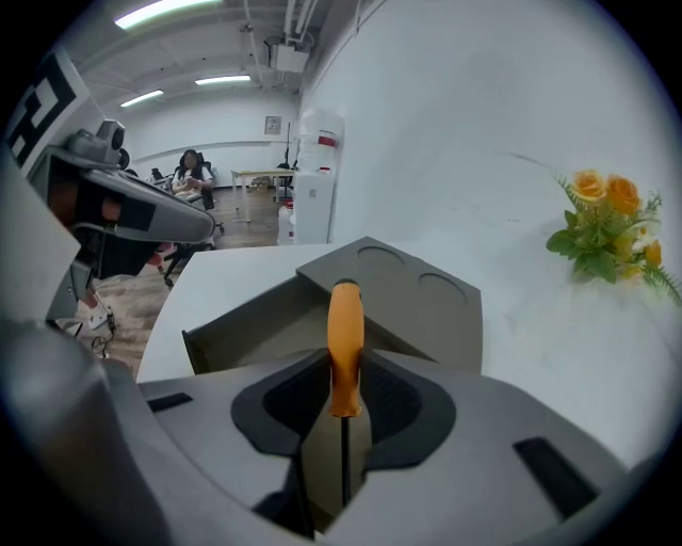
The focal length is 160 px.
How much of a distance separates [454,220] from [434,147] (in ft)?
0.739

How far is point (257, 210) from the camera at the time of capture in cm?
270.2

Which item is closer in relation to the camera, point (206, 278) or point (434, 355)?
point (434, 355)

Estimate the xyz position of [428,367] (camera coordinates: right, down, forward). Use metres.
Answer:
(0.043, 0.048, 0.070)

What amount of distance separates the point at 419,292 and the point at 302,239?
123.0 centimetres

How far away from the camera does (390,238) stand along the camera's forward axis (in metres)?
0.608

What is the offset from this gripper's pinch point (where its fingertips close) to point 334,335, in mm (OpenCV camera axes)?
(0, -7, 7)

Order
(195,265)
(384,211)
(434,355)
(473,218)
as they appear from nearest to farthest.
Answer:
(434,355) → (195,265) → (473,218) → (384,211)

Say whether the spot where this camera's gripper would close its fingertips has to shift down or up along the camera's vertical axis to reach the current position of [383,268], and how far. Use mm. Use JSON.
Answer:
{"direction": "up", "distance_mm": 60}

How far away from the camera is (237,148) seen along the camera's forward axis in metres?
3.079

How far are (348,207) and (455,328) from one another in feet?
3.004

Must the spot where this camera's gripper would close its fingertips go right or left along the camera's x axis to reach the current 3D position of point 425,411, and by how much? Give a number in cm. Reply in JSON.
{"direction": "right", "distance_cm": 3.5}

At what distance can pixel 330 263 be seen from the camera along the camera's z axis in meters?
0.222

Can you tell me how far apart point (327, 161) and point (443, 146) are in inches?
36.72

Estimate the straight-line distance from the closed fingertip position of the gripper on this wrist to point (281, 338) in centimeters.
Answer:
8.6

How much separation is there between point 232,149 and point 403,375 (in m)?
5.242

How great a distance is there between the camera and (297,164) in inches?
41.00

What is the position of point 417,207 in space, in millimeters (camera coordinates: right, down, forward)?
(231, -207, 462)

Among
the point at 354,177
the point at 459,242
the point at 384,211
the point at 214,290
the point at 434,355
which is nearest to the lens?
the point at 434,355

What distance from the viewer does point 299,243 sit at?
1321 millimetres

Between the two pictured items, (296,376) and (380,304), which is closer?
(296,376)

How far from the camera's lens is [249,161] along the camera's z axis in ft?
11.163

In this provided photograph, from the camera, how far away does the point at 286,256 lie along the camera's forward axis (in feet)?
1.004

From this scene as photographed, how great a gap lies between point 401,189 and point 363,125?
0.499m

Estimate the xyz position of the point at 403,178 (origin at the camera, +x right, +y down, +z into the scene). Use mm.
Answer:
(207, -328, 495)

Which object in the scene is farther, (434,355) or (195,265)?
(195,265)

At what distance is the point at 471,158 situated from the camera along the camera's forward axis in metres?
0.270
